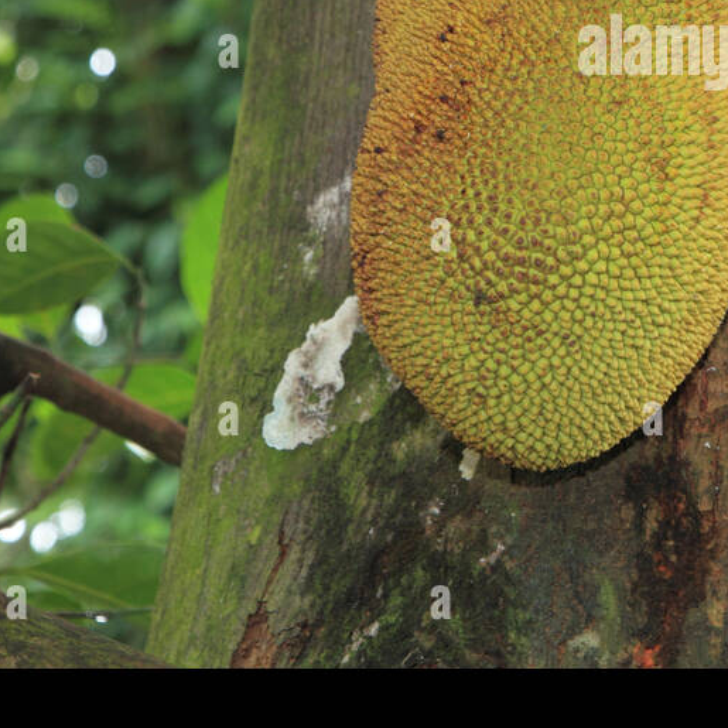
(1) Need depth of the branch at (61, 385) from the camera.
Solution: Roughly 64.3 inches from the viewpoint.
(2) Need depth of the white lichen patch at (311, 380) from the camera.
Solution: Roughly 53.4 inches from the viewpoint.
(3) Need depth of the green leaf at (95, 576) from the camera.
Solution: Roughly 64.8 inches from the viewpoint.
